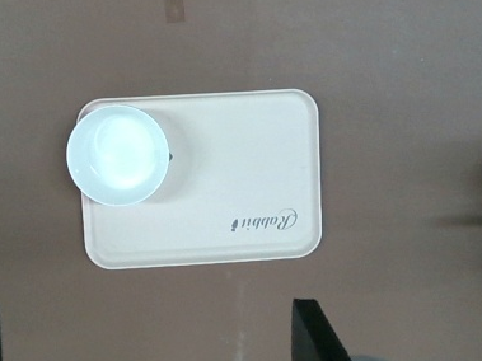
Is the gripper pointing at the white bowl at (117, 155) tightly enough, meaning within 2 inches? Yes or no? No.
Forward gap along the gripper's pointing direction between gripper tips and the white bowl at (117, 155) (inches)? About 17.4 inches.
